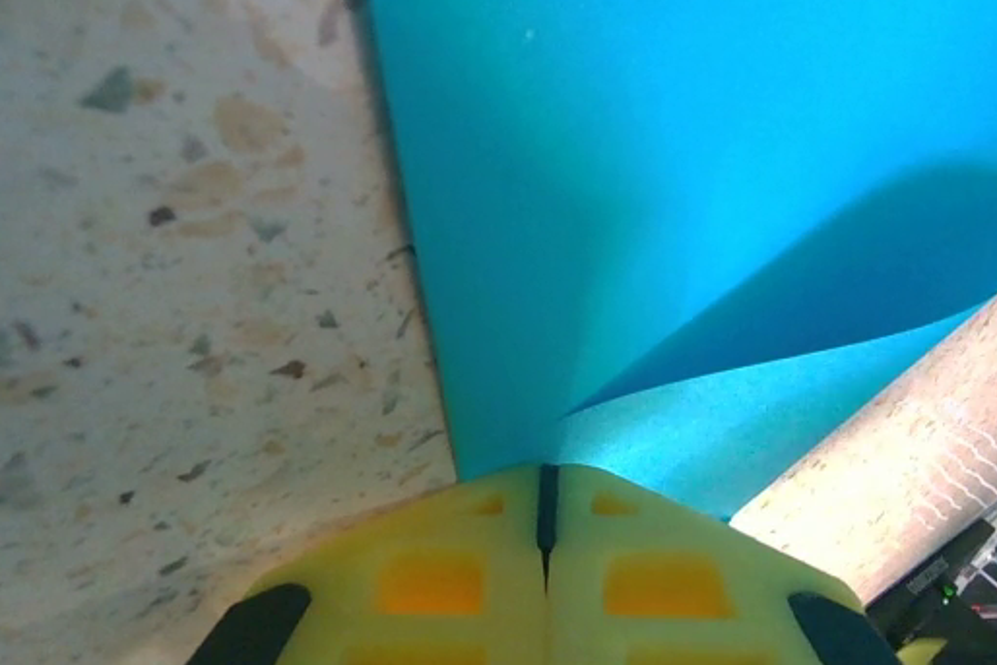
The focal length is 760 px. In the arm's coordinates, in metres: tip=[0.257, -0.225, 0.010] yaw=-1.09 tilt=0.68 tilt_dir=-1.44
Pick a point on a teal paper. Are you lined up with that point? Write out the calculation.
Teal paper: pixel (707, 8)
Where the gripper would land if lowered vertically: (535, 488)
Gap right in the image ≈ 0.020 m
Gap up in the image ≈ 0.057 m
Image right, in the arm's axes = (cos(yaw), sin(yaw)) = (cos(-1.09), sin(-1.09)) = (0.462, -0.887)
Image up, in the arm's axes = (-sin(yaw), cos(yaw)) = (0.887, 0.462)
Move = gap right × image right + gap up × image up = 0.020 × (0.462, -0.887) + 0.057 × (0.887, 0.462) = (0.060, 0.009) m
New position = tip + move = (0.257, -0.225) + (0.060, 0.009) = (0.317, -0.216) m
Distance to move = √(0.060² + 0.009²) = 0.061 m
Lined up (within 0.02 m)? 0.061 ≥ 0.02, so no
